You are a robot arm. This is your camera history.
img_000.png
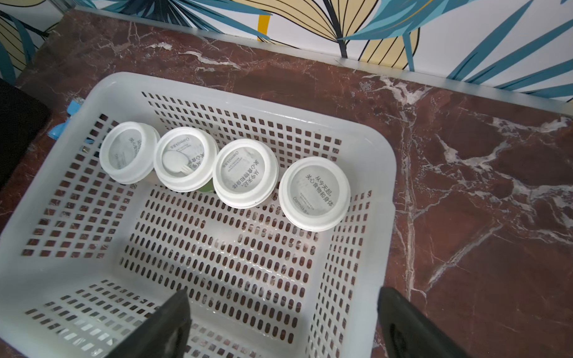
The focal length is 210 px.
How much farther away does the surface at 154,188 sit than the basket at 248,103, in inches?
3.9
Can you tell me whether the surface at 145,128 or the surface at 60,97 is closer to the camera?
surface at 145,128
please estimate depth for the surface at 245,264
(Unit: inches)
10.7
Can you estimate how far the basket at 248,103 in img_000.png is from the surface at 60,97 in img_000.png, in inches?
17.3
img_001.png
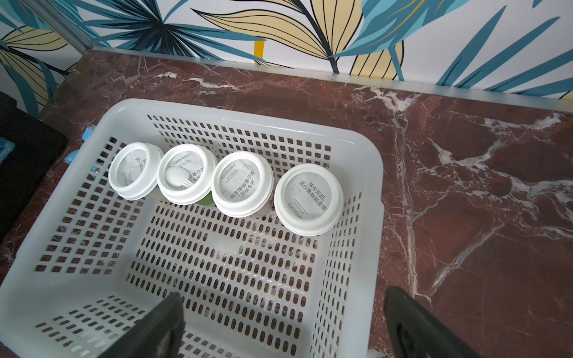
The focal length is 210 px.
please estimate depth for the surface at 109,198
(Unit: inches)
11.1
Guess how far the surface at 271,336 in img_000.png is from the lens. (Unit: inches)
9.8
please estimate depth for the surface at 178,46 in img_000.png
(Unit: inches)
15.6
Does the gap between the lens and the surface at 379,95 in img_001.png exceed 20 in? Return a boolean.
false
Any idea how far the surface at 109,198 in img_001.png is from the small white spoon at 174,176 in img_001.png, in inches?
4.4
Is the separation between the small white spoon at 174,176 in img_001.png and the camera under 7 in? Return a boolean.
false
